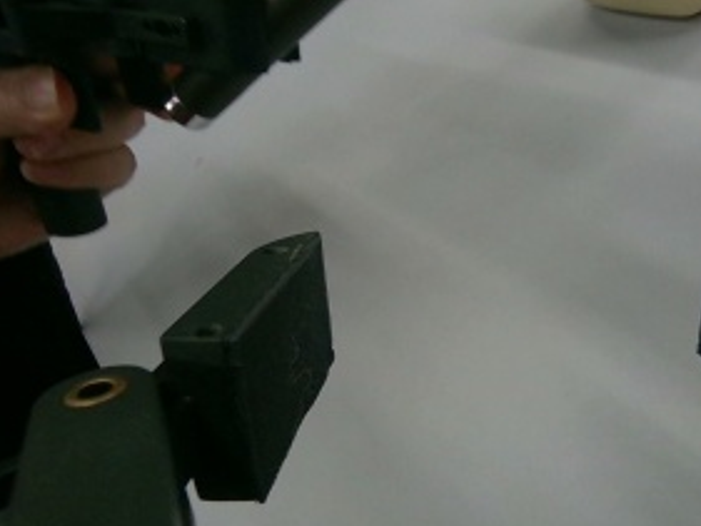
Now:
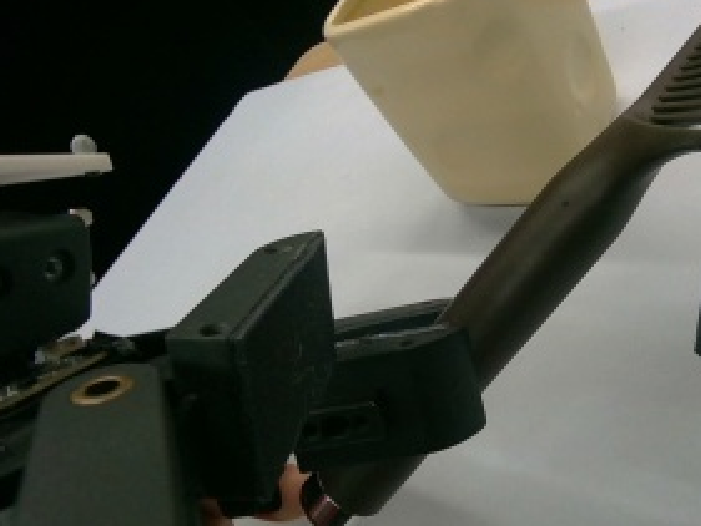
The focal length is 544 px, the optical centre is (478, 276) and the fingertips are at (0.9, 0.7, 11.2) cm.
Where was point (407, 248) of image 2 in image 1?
[521, 40]
